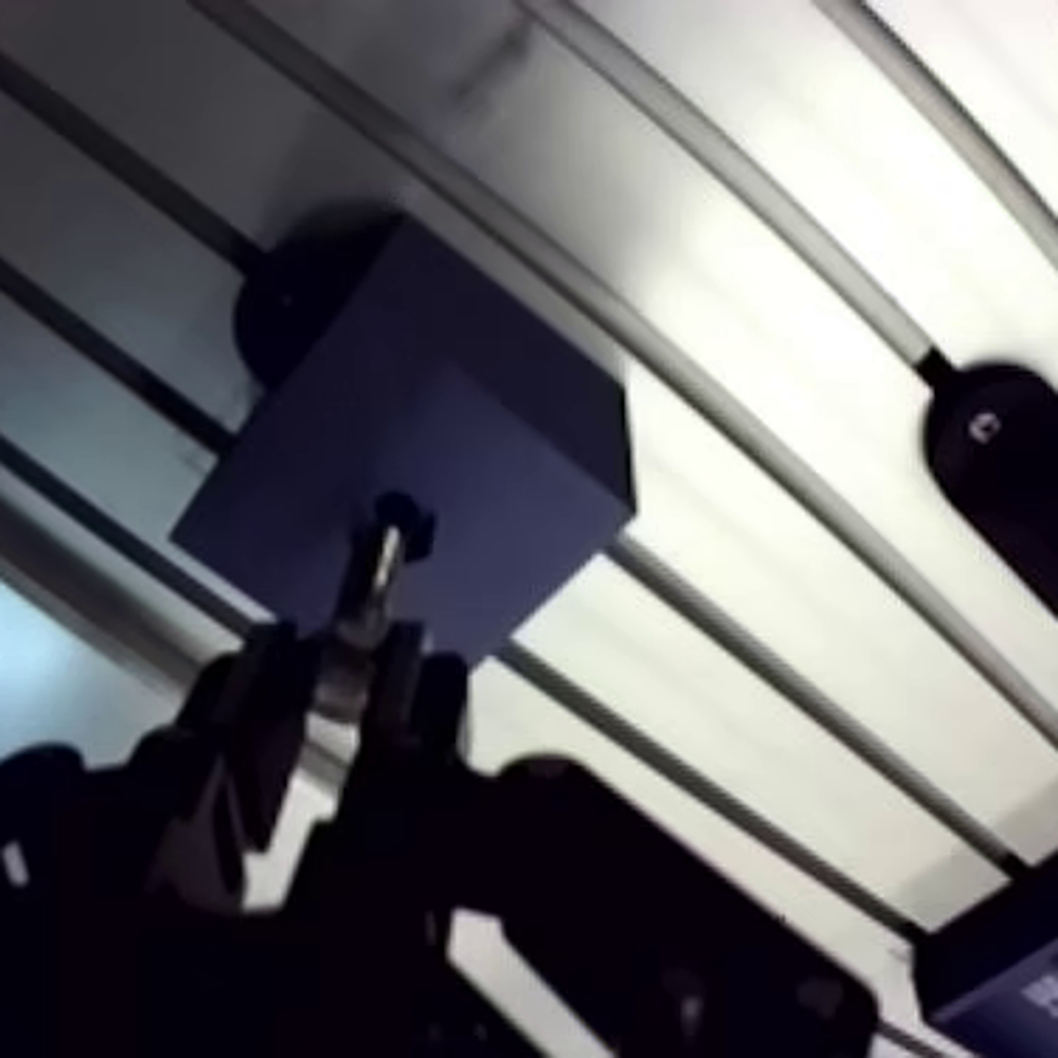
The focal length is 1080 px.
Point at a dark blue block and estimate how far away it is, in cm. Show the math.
Location: (443, 406)
Opposite edges: (287, 376), (569, 578)
Apparent size = sqrt((569 - 287)^2 + (578 - 376)^2) = 347 px
Physical size: about 7.4 cm
Depth = focal length * physical size / apparent size = 1080 * 7.4 / 347 = 23.0 cm
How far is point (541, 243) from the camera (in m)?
0.272
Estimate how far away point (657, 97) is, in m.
0.252
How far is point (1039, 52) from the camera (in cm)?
23.1
